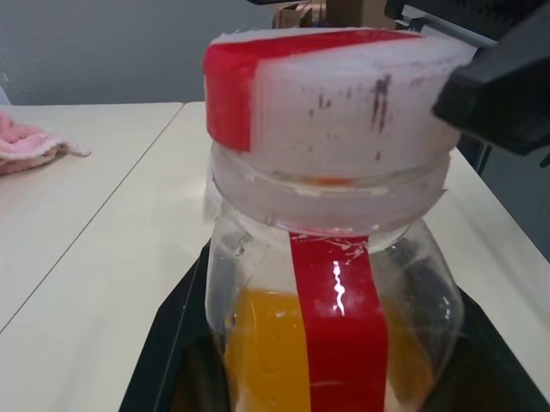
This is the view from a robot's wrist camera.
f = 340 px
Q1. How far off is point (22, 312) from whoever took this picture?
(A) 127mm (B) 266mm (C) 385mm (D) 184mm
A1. B

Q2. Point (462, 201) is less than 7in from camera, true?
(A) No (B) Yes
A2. A

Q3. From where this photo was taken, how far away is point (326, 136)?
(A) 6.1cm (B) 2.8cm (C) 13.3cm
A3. A

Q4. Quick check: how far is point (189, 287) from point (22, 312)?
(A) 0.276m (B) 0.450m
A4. A

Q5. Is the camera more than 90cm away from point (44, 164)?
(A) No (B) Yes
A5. A

